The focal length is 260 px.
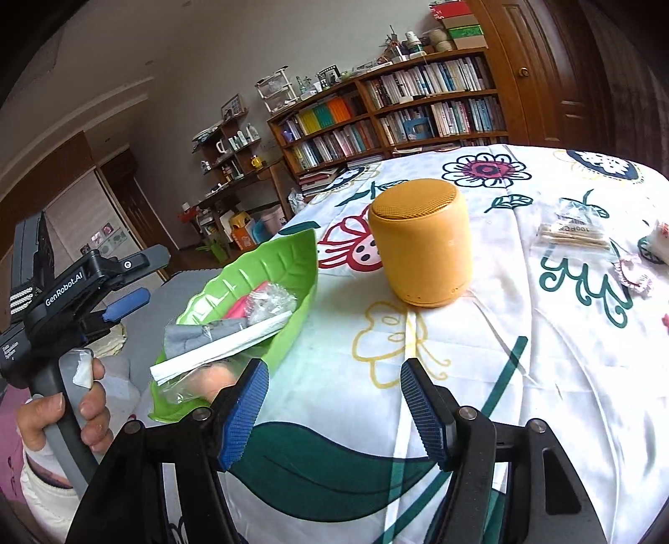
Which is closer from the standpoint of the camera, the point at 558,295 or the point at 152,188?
the point at 558,295

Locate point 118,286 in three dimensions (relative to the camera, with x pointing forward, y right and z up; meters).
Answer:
(0.129, -0.149, 0.006)

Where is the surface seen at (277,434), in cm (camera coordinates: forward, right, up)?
(16.3, -4.3, -10.0)

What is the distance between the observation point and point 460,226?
0.143 m

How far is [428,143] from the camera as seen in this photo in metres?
1.284

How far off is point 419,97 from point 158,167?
12.491 ft

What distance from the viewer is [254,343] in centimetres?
20.7

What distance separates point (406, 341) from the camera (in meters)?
0.179

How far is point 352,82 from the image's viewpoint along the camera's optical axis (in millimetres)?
1163

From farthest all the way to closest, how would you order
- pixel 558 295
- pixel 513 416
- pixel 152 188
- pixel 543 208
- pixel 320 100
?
pixel 152 188, pixel 320 100, pixel 543 208, pixel 558 295, pixel 513 416

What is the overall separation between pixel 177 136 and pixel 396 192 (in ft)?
11.647

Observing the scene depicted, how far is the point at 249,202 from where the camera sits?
2.671m

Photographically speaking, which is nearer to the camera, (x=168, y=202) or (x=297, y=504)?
(x=297, y=504)

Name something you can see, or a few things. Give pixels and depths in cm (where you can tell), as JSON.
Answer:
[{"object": "yellow cylindrical speaker", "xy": [420, 243], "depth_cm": 14.7}, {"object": "green leaf-shaped plate", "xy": [268, 260], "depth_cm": 31.4}, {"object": "white strip", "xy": [218, 347], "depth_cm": 18.8}, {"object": "rolled grey cloth", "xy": [184, 339], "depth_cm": 19.4}, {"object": "pink lace scrunchie", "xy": [636, 276]}]

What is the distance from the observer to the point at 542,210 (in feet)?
0.666

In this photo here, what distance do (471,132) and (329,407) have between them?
1612mm

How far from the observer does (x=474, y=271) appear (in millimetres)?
197

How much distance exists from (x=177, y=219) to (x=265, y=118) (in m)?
2.704
